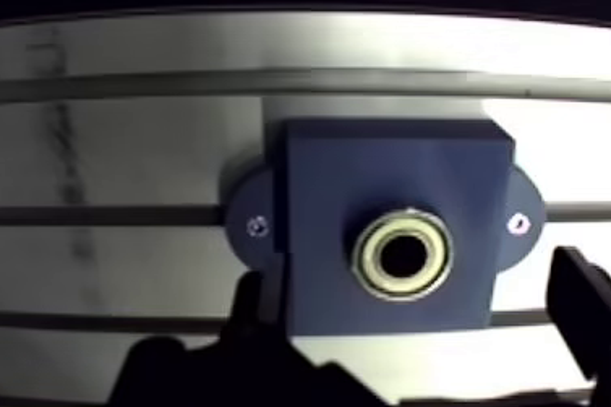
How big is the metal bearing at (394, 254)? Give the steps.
True size ≈ 3.4 cm
Edges: (352, 254), (452, 254)
Apparent size = 452 − 352 = 100 px
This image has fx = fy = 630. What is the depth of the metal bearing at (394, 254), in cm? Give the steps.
Depth = focal length × true size / apparent size = 630 × 3.4 / 100 = 21.4 cm
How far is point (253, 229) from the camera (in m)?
0.22
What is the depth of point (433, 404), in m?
0.27
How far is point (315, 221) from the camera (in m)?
0.20
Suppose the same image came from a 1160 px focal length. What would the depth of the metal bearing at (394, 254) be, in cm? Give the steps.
Depth = focal length × true size / apparent size = 1160 × 3.4 / 100 = 39.4 cm
